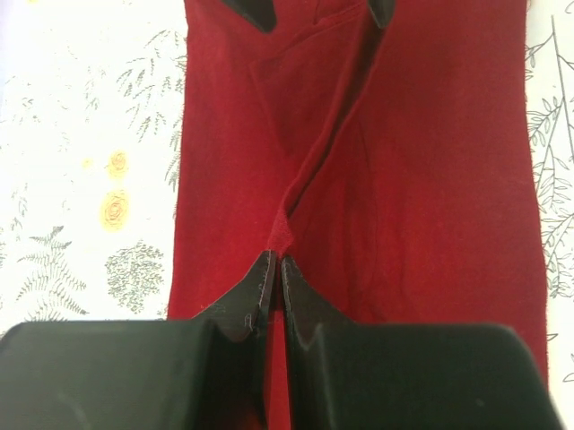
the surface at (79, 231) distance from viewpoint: 12 in
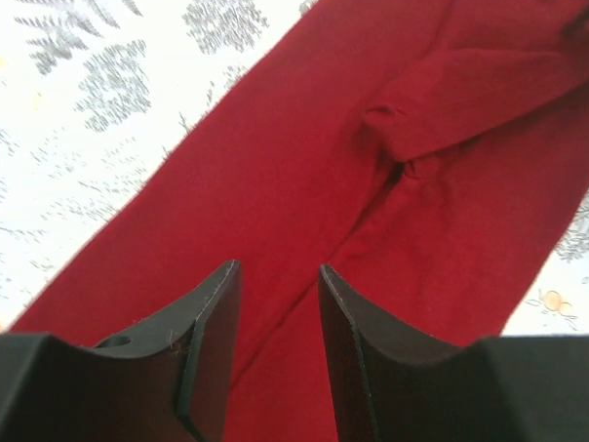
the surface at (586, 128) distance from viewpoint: 10 in
